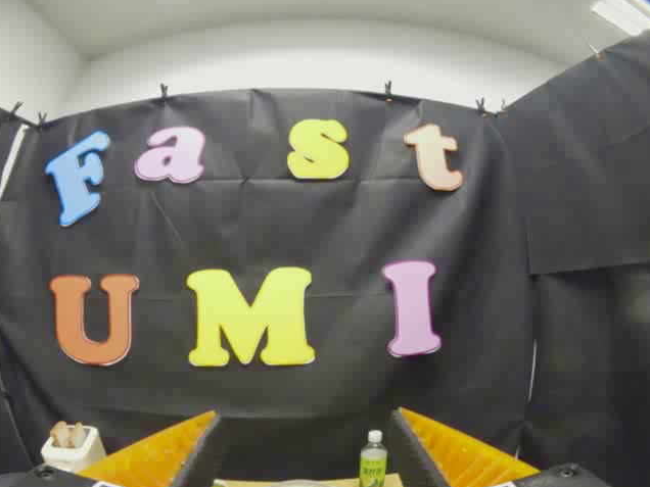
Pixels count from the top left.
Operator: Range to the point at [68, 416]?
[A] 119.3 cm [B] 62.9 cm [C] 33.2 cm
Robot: B
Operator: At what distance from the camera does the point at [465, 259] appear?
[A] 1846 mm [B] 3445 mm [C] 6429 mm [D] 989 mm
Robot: D
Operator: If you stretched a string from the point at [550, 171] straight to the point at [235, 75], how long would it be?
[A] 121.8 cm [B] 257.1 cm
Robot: A
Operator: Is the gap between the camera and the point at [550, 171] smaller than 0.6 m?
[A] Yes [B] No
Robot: B
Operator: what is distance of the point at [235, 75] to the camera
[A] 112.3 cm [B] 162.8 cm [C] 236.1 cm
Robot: A
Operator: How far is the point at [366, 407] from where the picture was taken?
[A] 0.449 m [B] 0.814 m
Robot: B
